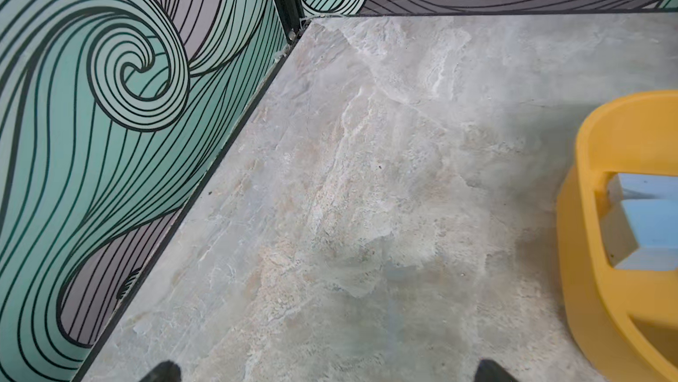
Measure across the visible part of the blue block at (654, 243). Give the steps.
Actual size ≈ 4.0 cm
Opposite edges: (654, 199), (654, 270)
Apparent size = 270 - 199 = 71 px
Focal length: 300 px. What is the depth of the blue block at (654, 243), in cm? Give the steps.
Depth = focal length * actual size / apparent size = 300 * 4.0 / 71 = 16.9 cm
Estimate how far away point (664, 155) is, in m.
0.20
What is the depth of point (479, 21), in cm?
34.9
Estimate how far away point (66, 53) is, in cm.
24.0
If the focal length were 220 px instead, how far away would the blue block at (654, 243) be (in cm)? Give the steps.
Depth = focal length * actual size / apparent size = 220 * 4.0 / 71 = 12.4 cm
